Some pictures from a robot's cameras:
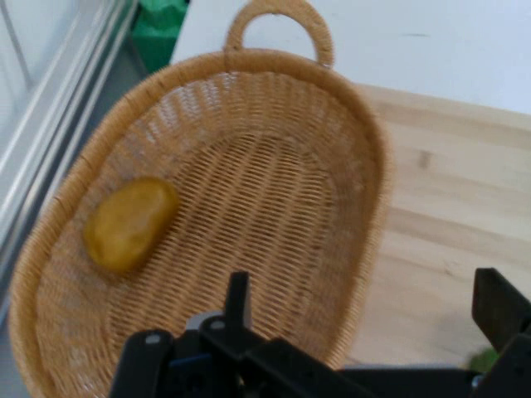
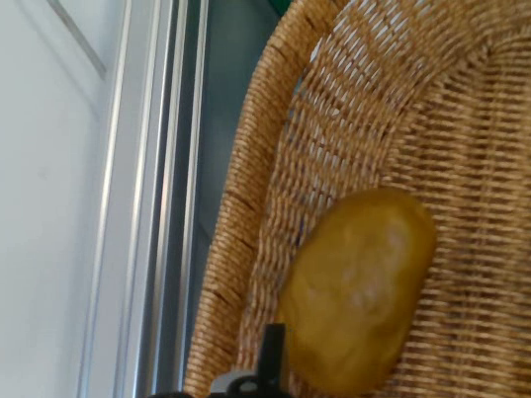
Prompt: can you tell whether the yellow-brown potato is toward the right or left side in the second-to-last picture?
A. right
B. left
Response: B.

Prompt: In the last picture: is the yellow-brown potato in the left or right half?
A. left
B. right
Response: B.

